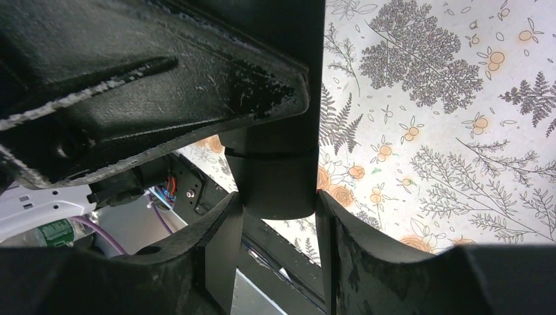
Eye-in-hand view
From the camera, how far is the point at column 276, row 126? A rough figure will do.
Close to 107 mm.

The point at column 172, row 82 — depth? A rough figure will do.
About 74 mm.

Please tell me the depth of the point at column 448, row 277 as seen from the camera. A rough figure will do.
It's 36 mm away.

